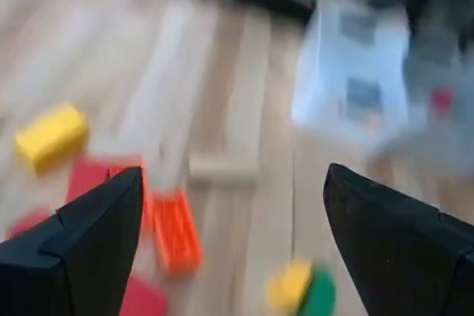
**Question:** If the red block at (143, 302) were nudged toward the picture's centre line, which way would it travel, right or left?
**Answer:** right

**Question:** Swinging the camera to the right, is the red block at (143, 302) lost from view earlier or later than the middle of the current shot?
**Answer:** earlier

